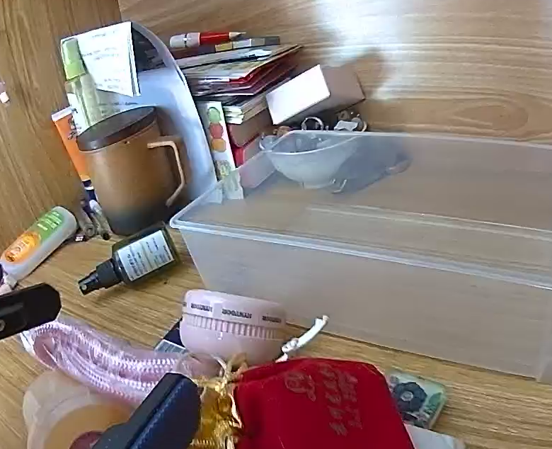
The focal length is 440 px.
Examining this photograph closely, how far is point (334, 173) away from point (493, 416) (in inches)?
10.01

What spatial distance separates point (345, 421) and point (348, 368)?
2.8 cm

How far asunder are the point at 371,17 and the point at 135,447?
42.6 cm

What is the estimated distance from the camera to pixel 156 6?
1.733ft

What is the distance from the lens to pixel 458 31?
360mm

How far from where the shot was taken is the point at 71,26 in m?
0.502

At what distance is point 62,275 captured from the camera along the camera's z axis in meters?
0.423

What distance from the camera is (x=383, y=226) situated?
0.359 m

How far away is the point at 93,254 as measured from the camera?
44.4 cm

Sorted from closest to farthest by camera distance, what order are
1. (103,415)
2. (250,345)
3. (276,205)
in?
(103,415)
(250,345)
(276,205)

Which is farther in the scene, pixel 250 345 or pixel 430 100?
pixel 430 100

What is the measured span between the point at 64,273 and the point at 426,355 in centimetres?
37.0

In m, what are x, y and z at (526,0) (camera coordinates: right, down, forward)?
(0.209, -0.209, 0.309)

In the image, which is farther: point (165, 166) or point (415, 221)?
point (165, 166)

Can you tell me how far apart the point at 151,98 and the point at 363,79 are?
0.735 ft

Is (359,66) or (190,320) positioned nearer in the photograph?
(190,320)

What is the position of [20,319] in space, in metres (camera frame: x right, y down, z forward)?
(-0.131, 0.043, 0.189)

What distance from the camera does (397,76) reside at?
41.8 centimetres

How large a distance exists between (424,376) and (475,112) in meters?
0.283

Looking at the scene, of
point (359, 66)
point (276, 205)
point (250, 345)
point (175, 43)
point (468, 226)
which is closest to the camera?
point (250, 345)

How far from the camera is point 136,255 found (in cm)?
36.3

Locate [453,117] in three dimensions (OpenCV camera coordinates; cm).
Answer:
(17.3, -11.1, 40.6)

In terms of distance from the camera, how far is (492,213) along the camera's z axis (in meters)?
0.315
